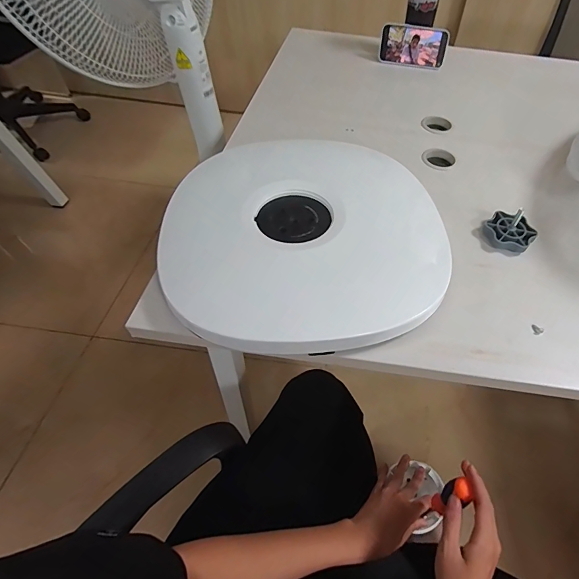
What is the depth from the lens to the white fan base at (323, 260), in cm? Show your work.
Edges: (158, 247), (451, 247)
Actual span across the view ~ 42.2 cm
Apparent span = 451 - 158 = 293 px
Focal length ~ 370 px
Depth = focal length * actual span / apparent span = 370 * 42.2 / 293 = 53.3 cm
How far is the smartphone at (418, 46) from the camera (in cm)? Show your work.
Edges: (381, 40), (446, 50)
Actual span across the view ~ 16.3 cm
Apparent span = sqrt((446 - 381)**2 + (50 - 40)**2) = 66 px
Depth = focal length * actual span / apparent span = 370 * 16.3 / 66 = 91.4 cm
